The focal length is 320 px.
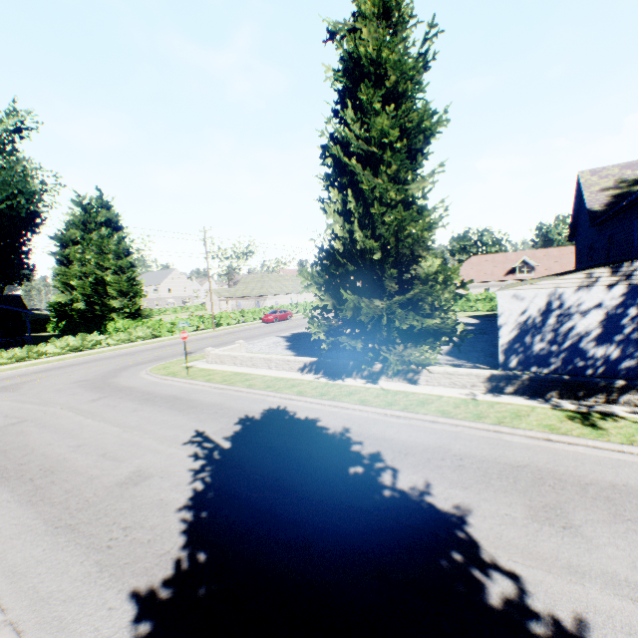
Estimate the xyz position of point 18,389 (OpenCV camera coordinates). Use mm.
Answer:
(-15399, 3601, 16344)

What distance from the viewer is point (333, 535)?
5344 mm

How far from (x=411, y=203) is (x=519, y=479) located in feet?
31.2

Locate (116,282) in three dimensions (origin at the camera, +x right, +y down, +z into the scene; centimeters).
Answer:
(-2564, -460, 4031)

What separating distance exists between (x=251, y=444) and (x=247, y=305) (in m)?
57.0

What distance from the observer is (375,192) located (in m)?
11.8

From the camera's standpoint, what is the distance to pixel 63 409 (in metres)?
12.8

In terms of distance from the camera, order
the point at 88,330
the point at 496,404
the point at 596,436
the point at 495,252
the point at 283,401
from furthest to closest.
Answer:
the point at 495,252, the point at 88,330, the point at 283,401, the point at 496,404, the point at 596,436

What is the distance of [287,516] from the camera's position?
586cm

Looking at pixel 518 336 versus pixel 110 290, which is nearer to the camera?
pixel 518 336

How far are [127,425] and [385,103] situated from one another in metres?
15.1

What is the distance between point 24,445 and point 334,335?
10798 millimetres

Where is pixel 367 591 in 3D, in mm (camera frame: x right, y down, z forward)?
(657, 3706, 4336)

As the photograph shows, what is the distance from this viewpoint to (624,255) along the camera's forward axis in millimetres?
14945

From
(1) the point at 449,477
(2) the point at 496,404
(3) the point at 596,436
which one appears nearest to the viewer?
(1) the point at 449,477

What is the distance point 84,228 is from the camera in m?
55.7

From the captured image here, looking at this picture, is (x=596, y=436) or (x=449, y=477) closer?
(x=449, y=477)

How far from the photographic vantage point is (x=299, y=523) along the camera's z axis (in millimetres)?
5668

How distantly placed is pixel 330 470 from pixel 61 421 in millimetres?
10410

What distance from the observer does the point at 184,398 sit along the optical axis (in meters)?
13.2

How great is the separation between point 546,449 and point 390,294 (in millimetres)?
7859

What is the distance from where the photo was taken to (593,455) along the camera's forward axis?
7.21m

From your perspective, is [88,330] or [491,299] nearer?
[491,299]
